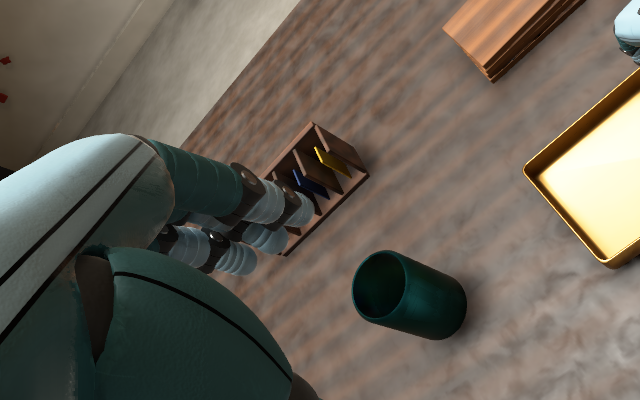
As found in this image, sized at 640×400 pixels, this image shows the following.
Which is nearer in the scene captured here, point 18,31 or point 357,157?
point 357,157

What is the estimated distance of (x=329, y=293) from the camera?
87.8cm

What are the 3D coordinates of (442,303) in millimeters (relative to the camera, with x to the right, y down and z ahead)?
(150, 127, 662)

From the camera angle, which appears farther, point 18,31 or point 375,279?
point 18,31

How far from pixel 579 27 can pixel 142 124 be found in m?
3.391

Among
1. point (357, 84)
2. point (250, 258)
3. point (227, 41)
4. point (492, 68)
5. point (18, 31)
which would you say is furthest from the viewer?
point (18, 31)

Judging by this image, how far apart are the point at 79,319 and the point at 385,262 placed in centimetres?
63.8

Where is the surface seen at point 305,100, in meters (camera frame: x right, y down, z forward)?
(-0.030, -0.203, 1.103)

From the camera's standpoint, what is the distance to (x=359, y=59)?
1025 millimetres

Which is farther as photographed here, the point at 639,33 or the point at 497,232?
the point at 497,232

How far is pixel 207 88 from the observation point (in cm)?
321.0

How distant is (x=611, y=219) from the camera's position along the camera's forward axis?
0.610m

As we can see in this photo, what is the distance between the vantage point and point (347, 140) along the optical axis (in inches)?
38.26

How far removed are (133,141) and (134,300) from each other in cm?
4.7

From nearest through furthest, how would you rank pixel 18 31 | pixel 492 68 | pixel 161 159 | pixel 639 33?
1. pixel 161 159
2. pixel 639 33
3. pixel 492 68
4. pixel 18 31

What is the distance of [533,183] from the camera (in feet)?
2.151

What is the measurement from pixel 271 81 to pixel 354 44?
0.245m

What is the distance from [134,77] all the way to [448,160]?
3802 mm

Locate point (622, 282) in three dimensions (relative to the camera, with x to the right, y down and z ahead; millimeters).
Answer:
(327, 89, 584)

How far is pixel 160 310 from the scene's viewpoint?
0.077m

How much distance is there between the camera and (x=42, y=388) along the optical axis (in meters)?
0.062

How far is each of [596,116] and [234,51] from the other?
272.2cm

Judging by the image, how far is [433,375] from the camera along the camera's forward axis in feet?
2.302
